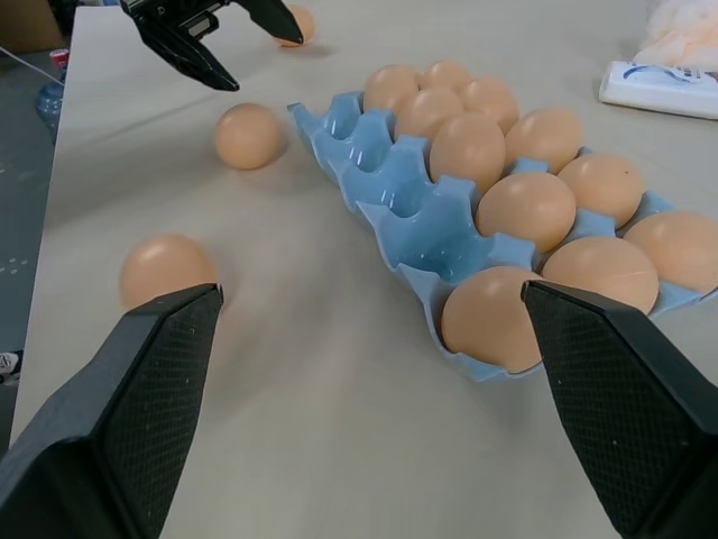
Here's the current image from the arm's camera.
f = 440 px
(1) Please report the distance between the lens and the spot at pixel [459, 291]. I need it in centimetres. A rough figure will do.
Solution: 19
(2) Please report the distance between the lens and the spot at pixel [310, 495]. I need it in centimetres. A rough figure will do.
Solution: 15
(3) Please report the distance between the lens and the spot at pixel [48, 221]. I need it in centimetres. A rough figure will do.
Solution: 27
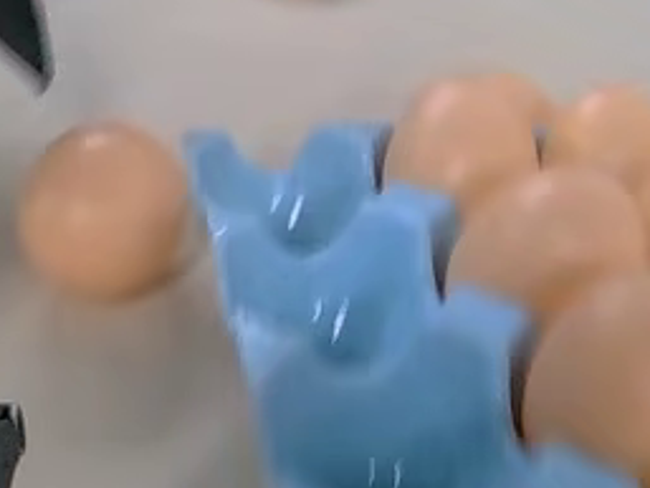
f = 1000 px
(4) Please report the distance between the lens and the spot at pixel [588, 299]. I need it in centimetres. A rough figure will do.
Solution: 21
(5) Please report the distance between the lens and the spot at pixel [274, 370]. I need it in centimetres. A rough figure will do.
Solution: 21
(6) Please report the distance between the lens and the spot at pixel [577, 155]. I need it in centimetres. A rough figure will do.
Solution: 28
